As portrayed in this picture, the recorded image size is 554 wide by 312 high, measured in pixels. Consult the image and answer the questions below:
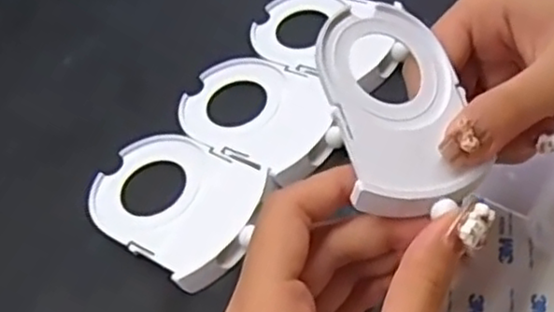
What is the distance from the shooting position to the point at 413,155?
232mm

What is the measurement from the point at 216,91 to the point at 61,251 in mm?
98

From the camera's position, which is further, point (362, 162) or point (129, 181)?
point (129, 181)

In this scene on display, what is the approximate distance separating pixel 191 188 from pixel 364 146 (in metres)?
0.108

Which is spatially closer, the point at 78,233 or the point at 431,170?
the point at 431,170

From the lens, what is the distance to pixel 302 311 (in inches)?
8.35

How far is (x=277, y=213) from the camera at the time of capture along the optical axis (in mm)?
224

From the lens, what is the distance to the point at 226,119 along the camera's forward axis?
33.2 centimetres

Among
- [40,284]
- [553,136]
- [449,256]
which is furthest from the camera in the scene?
[40,284]

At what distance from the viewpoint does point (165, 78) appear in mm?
354

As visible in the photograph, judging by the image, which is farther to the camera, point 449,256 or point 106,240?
point 106,240

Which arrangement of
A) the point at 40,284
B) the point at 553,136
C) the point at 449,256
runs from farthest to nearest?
the point at 40,284 > the point at 553,136 > the point at 449,256

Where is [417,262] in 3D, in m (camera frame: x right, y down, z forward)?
(0.045, 0.034, 0.219)

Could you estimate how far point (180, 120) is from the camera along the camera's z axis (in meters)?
0.334

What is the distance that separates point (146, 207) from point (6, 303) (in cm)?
6.2

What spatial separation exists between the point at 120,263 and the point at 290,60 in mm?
122

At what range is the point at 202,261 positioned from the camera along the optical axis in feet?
0.943

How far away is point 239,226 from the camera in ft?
0.955

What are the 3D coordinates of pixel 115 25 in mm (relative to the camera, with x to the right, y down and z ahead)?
(-84, -70, 387)

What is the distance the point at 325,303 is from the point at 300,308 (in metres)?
0.042

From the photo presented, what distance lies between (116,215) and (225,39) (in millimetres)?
106

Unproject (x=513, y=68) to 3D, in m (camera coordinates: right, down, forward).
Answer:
(0.097, -0.036, 0.271)

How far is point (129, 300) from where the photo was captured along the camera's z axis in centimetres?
28.8
